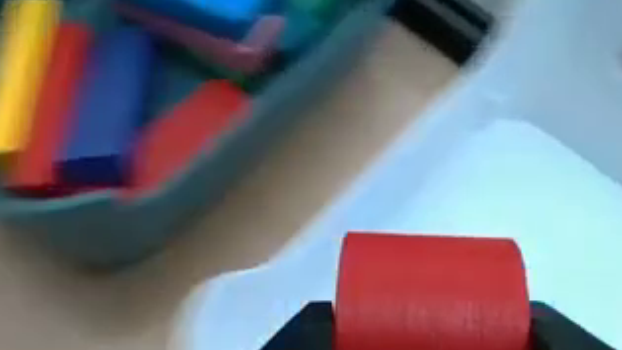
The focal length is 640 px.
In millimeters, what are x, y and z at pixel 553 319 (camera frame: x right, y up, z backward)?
(37, -22, -93)

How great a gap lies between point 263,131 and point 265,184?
2.9 cm

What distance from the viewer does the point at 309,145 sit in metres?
0.28

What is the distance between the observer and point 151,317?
0.24 meters

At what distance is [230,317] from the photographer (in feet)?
0.54

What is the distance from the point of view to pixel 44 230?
0.634 feet

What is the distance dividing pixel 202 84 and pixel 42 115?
0.219 ft

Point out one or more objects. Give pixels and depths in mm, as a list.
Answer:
- red cylinder (427, 343): 91 mm

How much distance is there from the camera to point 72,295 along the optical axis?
0.789 ft

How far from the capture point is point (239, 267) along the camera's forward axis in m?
0.25

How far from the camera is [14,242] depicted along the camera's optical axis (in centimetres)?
25.0

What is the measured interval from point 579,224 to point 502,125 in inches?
2.18

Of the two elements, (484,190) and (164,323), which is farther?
(484,190)

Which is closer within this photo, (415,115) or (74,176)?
(74,176)

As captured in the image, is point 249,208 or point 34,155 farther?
point 249,208

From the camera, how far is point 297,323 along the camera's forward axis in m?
0.10

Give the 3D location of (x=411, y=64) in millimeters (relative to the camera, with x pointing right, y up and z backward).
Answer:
(48, 51, -300)

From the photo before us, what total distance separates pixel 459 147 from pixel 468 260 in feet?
0.59
